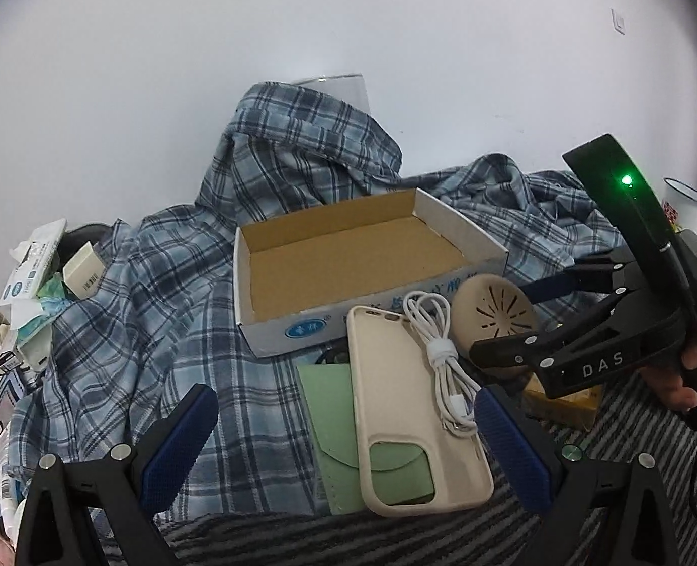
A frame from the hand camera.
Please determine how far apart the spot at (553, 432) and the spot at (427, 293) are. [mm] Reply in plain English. The actual distance between the spot at (553, 432) and the spot at (427, 293) is close to 142 mm.
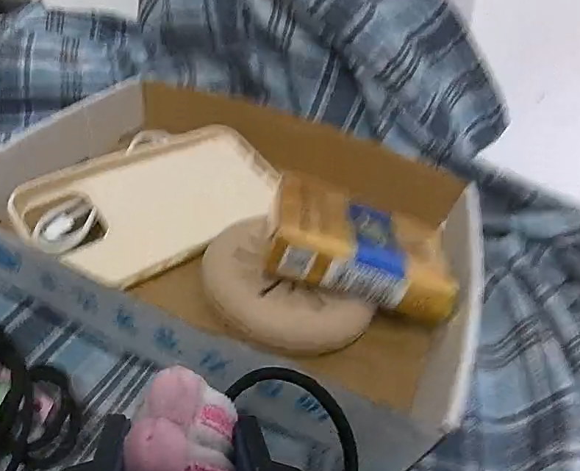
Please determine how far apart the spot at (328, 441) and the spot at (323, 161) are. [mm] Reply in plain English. The actual distance between the spot at (328, 441) and the spot at (323, 161) is close to 189 mm.
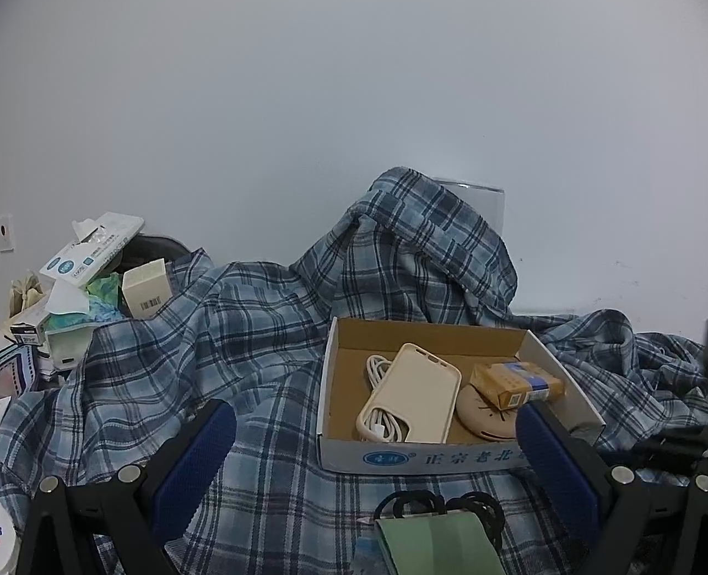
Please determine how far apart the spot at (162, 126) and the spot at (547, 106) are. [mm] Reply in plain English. The actual distance between the spot at (162, 126) and the spot at (547, 106) is close to 637 mm.
